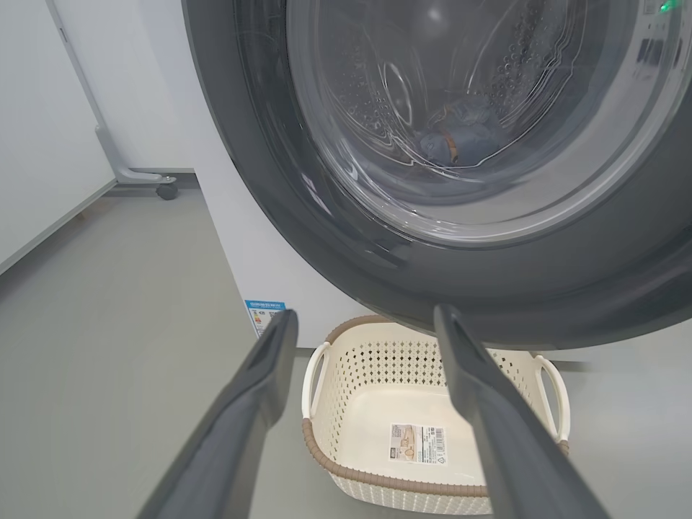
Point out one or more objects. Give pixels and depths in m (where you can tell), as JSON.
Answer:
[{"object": "basket", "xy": [372, 360], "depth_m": 0.536}, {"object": "white washing machine", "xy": [243, 238], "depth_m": 0.490}, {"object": "castored grey stand", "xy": [135, 174], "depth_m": 1.095}, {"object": "door", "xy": [618, 274]}]

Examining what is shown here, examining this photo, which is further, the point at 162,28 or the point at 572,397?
the point at 572,397

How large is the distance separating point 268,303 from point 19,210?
2.203ft

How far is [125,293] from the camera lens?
778 millimetres

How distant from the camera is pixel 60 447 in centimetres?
51.0

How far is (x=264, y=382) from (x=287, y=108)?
0.357m

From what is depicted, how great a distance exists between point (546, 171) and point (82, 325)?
851 mm

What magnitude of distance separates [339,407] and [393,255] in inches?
9.68

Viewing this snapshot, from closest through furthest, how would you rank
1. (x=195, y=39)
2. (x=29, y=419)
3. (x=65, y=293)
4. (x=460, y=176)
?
(x=195, y=39)
(x=460, y=176)
(x=29, y=419)
(x=65, y=293)

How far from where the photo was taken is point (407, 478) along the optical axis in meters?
0.446

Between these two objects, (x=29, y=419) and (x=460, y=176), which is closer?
(x=460, y=176)

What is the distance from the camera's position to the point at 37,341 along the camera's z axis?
2.210 feet

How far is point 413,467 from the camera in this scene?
45.7cm

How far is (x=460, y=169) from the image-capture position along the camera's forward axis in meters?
0.438

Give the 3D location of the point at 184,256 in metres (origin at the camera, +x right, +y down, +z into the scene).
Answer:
(-0.394, -0.005, 0.874)

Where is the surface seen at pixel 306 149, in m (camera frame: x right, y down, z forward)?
(-0.042, -0.121, 0.396)

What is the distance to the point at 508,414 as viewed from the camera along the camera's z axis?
69mm

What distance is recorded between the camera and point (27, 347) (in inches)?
26.11
